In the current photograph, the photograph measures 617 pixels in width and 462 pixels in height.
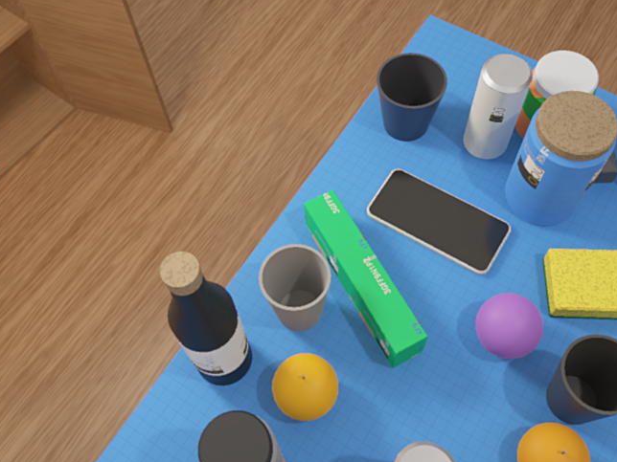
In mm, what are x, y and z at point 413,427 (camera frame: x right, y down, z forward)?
(106, 197, 698)

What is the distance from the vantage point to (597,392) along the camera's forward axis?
27.40 inches

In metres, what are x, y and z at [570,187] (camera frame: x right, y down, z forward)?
(0.270, -0.044, 0.715)

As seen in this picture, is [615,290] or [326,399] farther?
[615,290]

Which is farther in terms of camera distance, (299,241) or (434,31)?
(434,31)

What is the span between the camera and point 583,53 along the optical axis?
1.928 m

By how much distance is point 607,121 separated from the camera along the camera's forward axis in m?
0.681

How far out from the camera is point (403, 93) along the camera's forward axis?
86.1cm

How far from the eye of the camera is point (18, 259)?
1704 millimetres

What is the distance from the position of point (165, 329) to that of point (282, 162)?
0.522m

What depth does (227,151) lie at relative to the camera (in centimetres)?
182.5

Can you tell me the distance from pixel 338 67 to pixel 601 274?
4.346 feet

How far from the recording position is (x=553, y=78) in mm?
766

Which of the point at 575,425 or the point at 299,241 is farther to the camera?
the point at 299,241

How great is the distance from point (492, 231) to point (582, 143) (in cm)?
15.4

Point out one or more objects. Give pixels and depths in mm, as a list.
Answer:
- phone (439,221): 794 mm
- ball (509,325): 676 mm

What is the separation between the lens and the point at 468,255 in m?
0.773

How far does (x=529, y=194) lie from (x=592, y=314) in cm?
14.2
